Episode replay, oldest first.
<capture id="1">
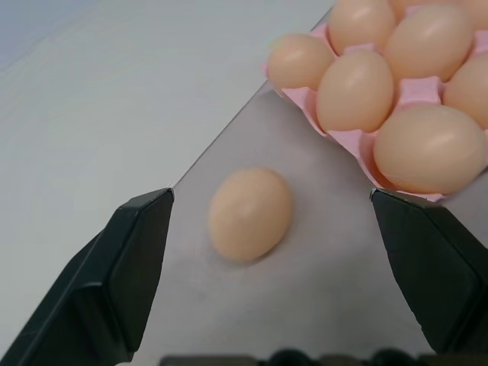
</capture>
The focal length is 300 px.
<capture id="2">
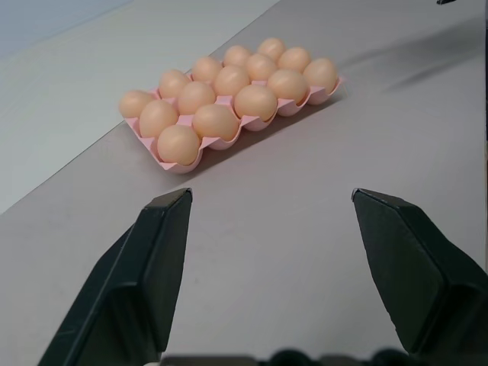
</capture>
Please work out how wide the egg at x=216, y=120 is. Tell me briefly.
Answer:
Best guess: 1.7 in.
